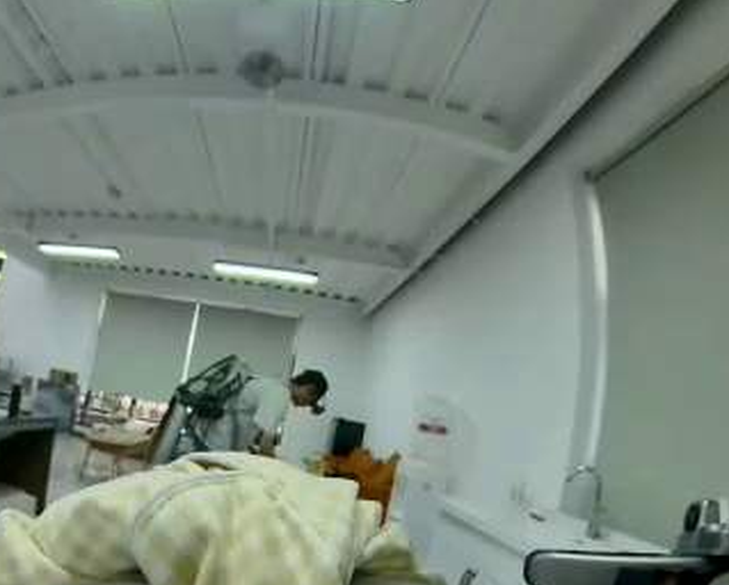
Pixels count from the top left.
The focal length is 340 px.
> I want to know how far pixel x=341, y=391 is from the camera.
15.2 ft
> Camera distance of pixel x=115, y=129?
7.0 ft
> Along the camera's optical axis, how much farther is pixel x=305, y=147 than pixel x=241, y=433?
3.0 ft
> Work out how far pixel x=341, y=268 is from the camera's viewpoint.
14.5 ft
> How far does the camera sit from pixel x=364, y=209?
10.7 ft
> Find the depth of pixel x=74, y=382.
10.8 ft
